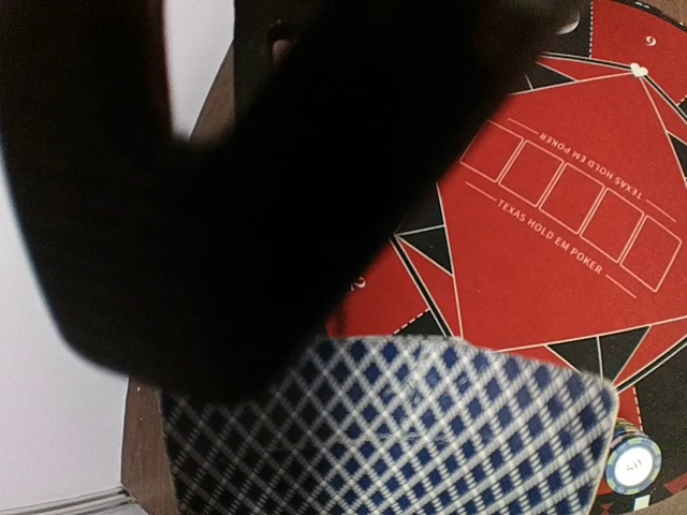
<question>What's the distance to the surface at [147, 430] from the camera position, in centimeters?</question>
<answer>41.4</answer>
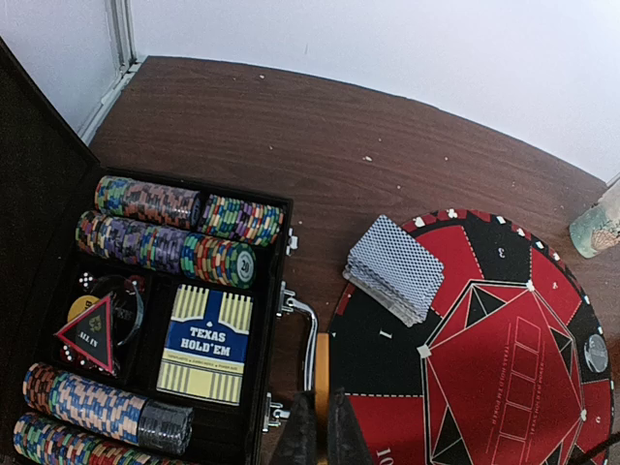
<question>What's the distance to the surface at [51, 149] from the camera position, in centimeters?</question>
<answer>22.9</answer>
